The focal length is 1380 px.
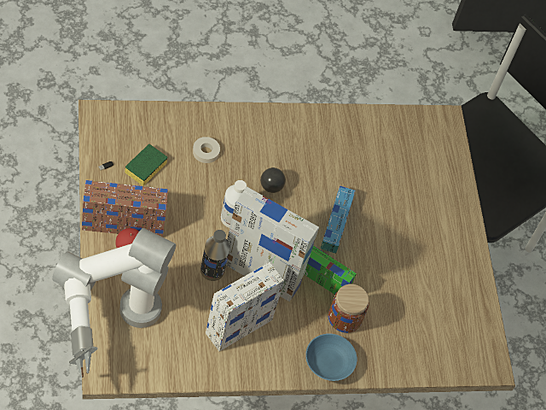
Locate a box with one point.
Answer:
(270, 240)

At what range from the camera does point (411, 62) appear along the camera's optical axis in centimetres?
516.1

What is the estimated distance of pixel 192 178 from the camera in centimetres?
361.1

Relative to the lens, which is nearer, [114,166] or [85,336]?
[85,336]

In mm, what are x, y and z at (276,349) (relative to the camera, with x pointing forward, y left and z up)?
(3379, -9, -355)

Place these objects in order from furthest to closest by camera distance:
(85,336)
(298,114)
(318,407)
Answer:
(318,407) > (298,114) > (85,336)

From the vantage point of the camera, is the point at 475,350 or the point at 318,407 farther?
the point at 318,407

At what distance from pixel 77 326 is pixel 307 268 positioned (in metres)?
0.636

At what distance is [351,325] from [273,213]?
0.366 m

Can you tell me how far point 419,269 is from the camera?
11.683 ft

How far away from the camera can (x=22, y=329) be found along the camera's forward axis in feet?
14.282

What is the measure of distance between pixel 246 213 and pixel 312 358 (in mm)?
407

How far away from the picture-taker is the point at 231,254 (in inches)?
135.03

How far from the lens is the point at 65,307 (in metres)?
4.416

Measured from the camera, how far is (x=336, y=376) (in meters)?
3.353

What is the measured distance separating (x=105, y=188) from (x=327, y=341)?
0.665 meters

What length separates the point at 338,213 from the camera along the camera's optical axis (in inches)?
140.59

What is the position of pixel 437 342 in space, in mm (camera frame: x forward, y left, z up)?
(3453, -412, -346)
